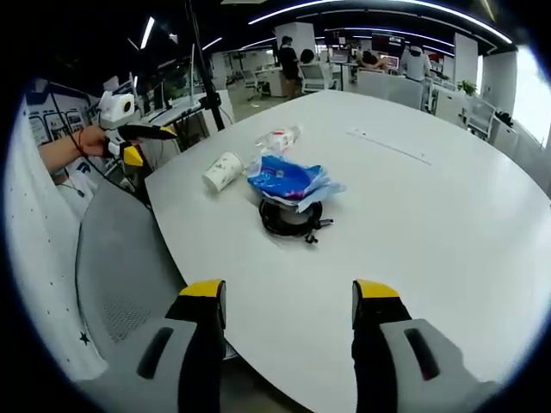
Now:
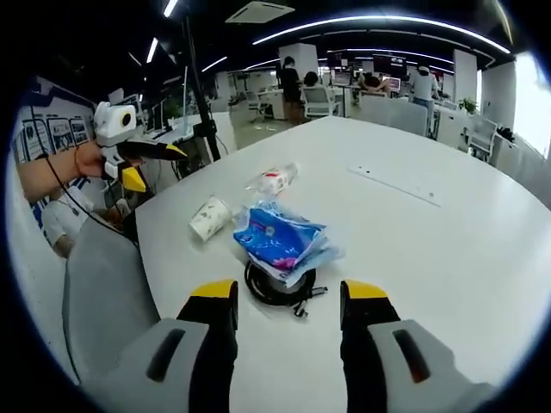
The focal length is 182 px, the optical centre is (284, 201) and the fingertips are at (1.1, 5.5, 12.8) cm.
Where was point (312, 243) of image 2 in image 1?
[318, 178]
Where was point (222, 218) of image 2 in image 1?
[234, 170]
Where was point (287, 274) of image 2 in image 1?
[298, 202]
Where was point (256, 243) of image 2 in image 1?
[269, 184]
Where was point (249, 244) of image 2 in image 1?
[262, 185]
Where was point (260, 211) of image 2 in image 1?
[271, 157]
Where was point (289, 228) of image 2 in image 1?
[297, 169]
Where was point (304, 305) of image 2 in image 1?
[313, 233]
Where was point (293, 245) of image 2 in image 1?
[301, 181]
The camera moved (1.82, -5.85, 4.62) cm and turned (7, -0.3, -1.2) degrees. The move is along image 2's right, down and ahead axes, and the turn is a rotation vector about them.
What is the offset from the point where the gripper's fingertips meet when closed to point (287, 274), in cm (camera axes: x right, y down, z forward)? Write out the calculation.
In image 1: (298, 202)
Lens distortion: too large to triangulate
Depth ≈ 21.5 cm
Right of the camera ≈ 0.3 cm
Down from the camera ≈ 9.3 cm
Offset = (right, down, depth) - fingertips = (0.3, 9.3, 21.5) - (1.1, 5.5, 12.8) = (-0.8, 3.8, 8.7) cm
Between the fingers? no
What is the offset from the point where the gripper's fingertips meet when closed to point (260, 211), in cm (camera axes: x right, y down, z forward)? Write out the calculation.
In image 1: (271, 157)
Lens distortion: small
Without the rotation = (271, 157) rotated by (-7, 0.3, 1.2) degrees = (273, 180)
Disparity in y = 180 - 211 = -31 px
Pixels from centre = 180 - 201 = -21 px
Depth = (focal length * move down - pixels from centre * move ahead) / disparity = (182 * (-5.85) - (-21) * 4.62) / (-31) = (-1064.7 - (-97.02)) / (-31) = -967.68 / (-31) = 31.2 cm
Right of the camera = (x - centre x) * depth / focal length = (260 - 284) * 31.2 / 182 = -4.1 cm
Down from the camera = (y - centre y) * depth / focal length = (211 - 201) * 31.2 / 182 = 1.7 cm
Offset = (right, down, depth) - fingertips = (-4.1, 1.7, 31.2) - (1.1, 5.5, 12.8) = (-5.2, -3.8, 18.4) cm
Between the fingers? no
